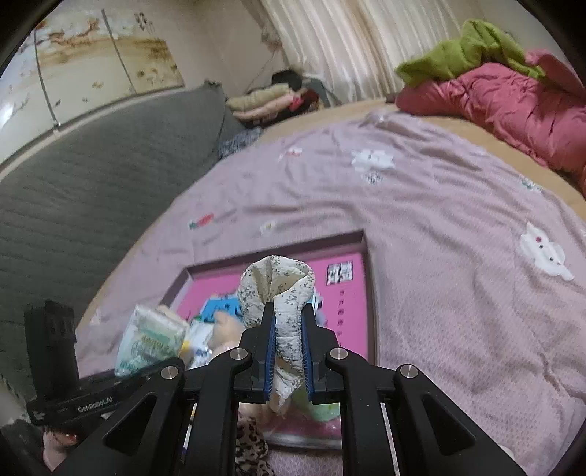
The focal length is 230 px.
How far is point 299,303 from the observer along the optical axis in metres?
0.118

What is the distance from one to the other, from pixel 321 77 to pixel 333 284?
8.695 feet

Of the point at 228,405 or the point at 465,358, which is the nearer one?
the point at 228,405

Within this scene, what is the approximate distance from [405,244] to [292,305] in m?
0.188

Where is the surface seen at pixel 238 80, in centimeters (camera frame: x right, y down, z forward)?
(-59.2, -200.9, 206.5)

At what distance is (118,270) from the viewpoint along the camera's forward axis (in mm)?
548

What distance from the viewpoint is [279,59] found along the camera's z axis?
73.43 inches

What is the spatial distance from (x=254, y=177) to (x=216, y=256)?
11.99 inches

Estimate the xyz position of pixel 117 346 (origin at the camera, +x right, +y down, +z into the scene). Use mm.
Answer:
(-314, 175, 297)

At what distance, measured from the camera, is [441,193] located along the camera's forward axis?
277mm

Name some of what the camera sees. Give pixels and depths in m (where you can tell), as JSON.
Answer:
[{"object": "grey headboard", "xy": [91, 164]}, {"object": "mauve bedspread", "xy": [439, 219], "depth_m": 0.244}, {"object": "floral fabric scrunchie", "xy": [278, 282], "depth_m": 0.134}]

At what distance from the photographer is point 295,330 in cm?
11.2

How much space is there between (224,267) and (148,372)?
0.703 feet

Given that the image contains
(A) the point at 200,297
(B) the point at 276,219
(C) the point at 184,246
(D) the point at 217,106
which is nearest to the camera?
(A) the point at 200,297

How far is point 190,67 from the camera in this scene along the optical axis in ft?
4.521

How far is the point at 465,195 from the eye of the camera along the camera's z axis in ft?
0.833

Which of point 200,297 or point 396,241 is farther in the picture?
point 200,297

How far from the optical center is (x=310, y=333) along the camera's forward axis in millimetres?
91
